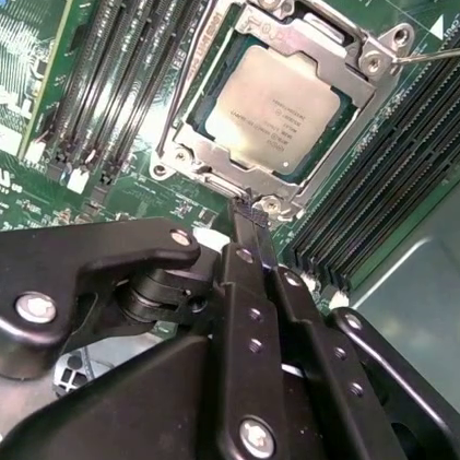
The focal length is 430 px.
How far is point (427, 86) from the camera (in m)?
0.169
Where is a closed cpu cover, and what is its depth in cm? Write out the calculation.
Location: (191, 141)
Opposite edges: (187, 63), (360, 132)
Size in pixels = sqrt((360 - 187)^2 + (132 - 63)^2) = 186 px
Real size ≈ 7.6 cm
Distance from the camera = focal length * real size / size in pixels = 430 * 7.6 / 186 = 17.6 cm
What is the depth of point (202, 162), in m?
0.187
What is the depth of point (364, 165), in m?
0.188
